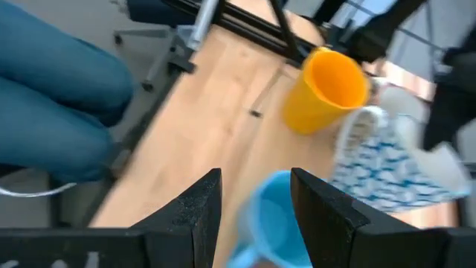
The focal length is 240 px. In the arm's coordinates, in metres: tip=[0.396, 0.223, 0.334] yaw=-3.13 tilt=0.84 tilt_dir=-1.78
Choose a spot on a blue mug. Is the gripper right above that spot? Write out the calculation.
Blue mug: at (275, 219)
Spot straight below the gripper: (193, 233)
Offset right in the picture ≈ 0.087 m
Offset up in the picture ≈ 0.008 m
Picture right, in the arm's axes = (cos(yaw), sin(yaw)) = (cos(-3.13), sin(-3.13)) = (-1.000, -0.012)
Picture up, in the arm's axes = (-sin(yaw), cos(yaw)) = (0.012, -1.000)
Move = offset right × picture right + offset up × picture up = 0.087 × (-1.000, -0.012) + 0.008 × (0.012, -1.000) = (-0.087, -0.009) m
Target = tip + move = (0.396, 0.223) + (-0.087, -0.009) = (0.309, 0.214) m
Distance to move = √((-0.087)² + (-0.009)²) = 0.087 m
Lined up (within 0.02 m)? 0.087 ≥ 0.02, so no
